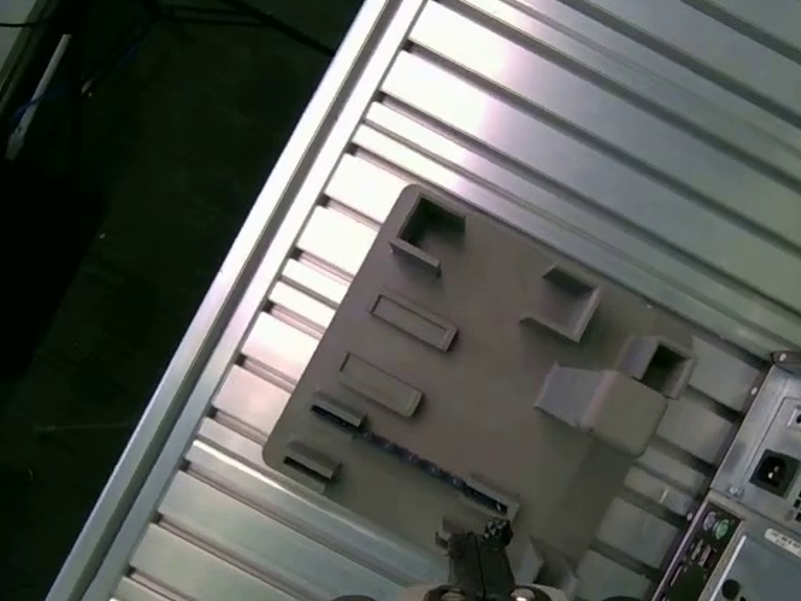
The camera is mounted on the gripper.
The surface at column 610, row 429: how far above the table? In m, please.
0.145
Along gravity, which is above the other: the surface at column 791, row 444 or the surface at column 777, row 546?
surface at column 777, row 546
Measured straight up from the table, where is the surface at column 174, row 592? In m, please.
0.000
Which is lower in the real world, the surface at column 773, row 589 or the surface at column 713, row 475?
surface at column 713, row 475
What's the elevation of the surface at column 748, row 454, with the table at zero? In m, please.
0.016
